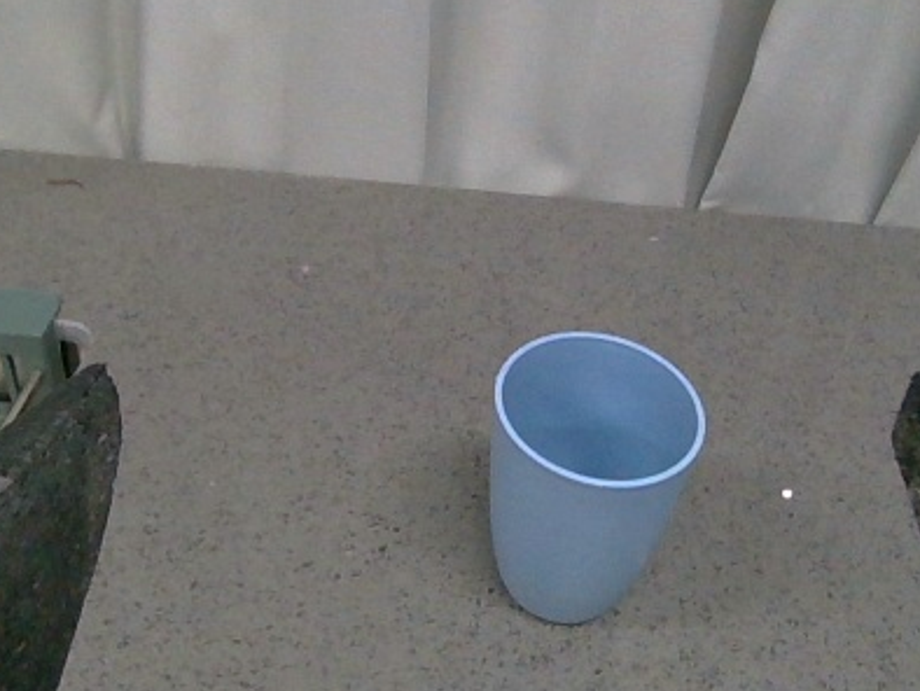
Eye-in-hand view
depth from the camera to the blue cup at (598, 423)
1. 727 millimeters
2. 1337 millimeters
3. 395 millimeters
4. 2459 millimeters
3
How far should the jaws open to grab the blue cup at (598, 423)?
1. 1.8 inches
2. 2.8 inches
2
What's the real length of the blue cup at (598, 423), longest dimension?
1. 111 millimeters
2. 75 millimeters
1
